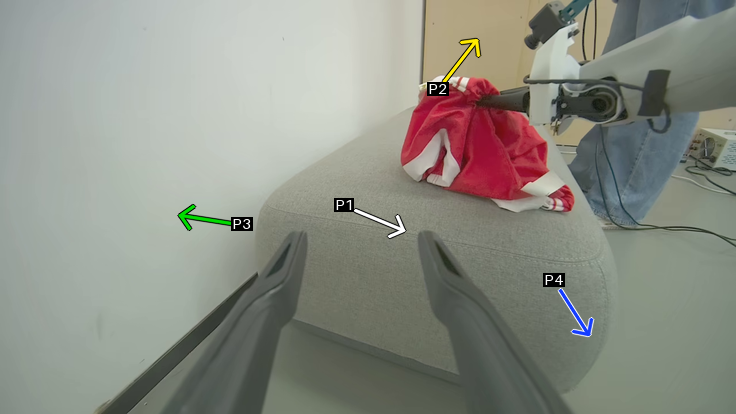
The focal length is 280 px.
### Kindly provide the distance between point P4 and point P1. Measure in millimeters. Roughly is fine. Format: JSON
{"estimate_mm": 275}

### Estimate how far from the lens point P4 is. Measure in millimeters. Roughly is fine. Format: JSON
{"estimate_mm": 349}

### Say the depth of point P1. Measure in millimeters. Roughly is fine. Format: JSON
{"estimate_mm": 414}

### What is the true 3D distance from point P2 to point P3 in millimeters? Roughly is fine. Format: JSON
{"estimate_mm": 2041}

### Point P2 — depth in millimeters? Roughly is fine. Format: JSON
{"estimate_mm": 1822}

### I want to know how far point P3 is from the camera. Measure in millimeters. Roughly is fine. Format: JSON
{"estimate_mm": 584}

